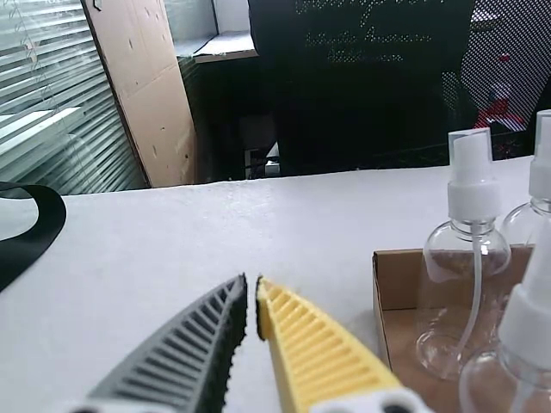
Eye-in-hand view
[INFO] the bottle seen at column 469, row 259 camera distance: 186 millimeters
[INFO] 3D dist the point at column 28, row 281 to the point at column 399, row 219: 379 millimeters
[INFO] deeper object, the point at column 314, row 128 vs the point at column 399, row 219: The point at column 314, row 128
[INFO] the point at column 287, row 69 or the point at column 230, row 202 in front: The point at column 230, row 202
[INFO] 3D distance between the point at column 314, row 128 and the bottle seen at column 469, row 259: 472 millimeters
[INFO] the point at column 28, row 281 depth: 385 millimeters
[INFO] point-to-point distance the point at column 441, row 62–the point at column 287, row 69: 219 millimeters
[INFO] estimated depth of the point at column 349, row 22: 533 millimeters
